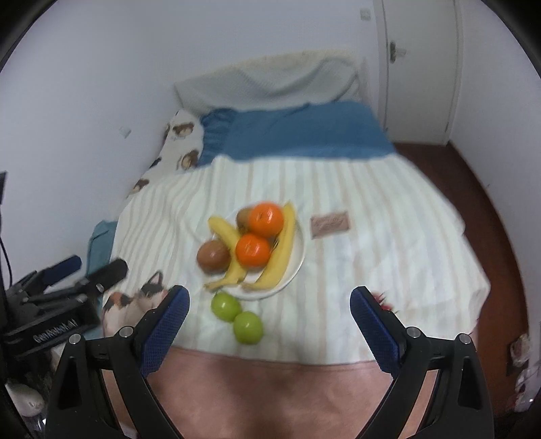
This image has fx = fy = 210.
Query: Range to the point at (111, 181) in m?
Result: about 0.909 meters
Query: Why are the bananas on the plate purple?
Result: The bananas on the plate are actually yellow.
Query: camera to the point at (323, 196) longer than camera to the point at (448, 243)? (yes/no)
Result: yes
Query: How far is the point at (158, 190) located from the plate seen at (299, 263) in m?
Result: about 0.450 meters
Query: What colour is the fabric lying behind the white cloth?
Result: Dark blue
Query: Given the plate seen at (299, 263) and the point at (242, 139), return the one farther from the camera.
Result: the point at (242, 139)
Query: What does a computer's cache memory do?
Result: It keeps frequently used data close to the processor so it can be fetched faster.
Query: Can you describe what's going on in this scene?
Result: A plate of fruit, including yellow bananas and round orange fruits, sits on a rumpled white cloth in a room with pale walls. Two green fruits lie on the cloth near the plate, and a blue fabric is spread out behind. Black gripper parts reach in from the edges of the view.
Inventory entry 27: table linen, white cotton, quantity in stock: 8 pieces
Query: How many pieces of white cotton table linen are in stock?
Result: 8 pieces
